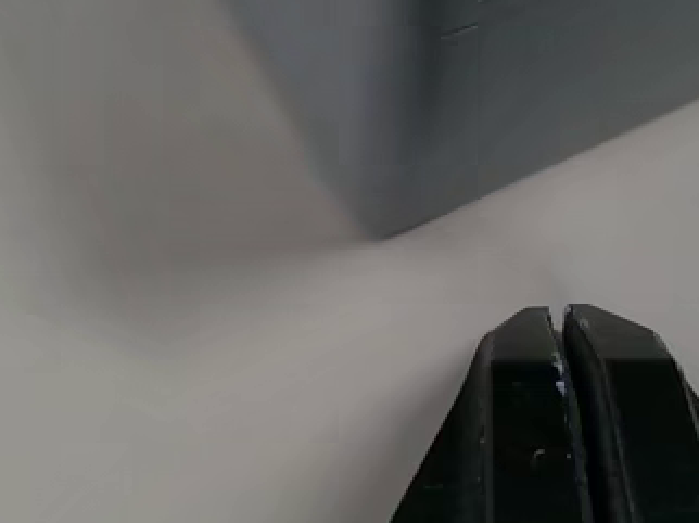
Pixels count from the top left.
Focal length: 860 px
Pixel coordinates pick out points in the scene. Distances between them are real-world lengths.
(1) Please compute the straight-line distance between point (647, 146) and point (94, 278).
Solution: around 0.075 m
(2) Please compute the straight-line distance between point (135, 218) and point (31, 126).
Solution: around 0.019 m
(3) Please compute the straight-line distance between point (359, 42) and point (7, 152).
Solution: around 0.054 m
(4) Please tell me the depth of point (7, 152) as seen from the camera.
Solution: around 0.111 m
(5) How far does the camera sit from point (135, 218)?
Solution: around 0.108 m
